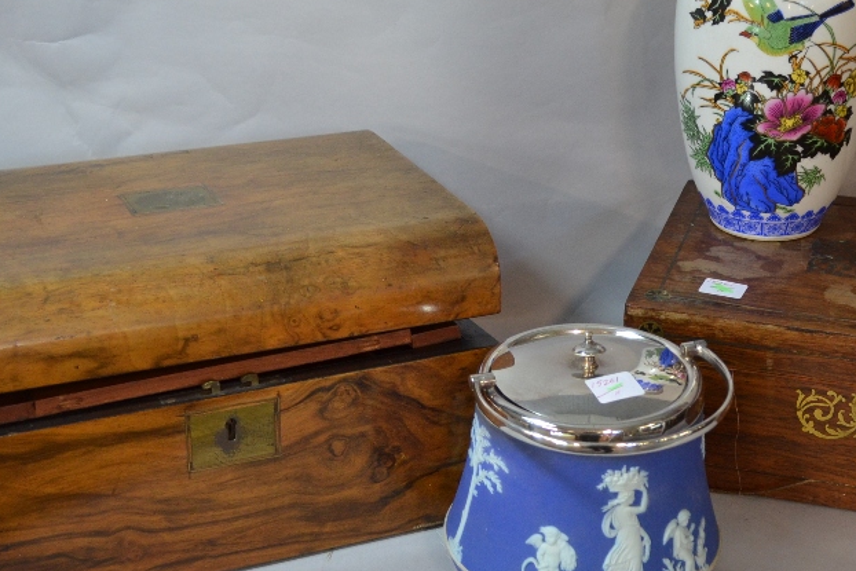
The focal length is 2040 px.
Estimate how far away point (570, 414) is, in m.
1.024
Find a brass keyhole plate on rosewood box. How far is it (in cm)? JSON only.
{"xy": [233, 435], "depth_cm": 107.4}
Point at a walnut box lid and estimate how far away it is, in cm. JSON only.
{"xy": [168, 263], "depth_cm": 106.1}
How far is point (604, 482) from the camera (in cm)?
102.8
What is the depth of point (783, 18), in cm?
116.7
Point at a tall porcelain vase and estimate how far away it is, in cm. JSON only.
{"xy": [775, 22], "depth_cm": 116.9}
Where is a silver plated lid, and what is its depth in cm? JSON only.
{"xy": [597, 388], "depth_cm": 104.5}
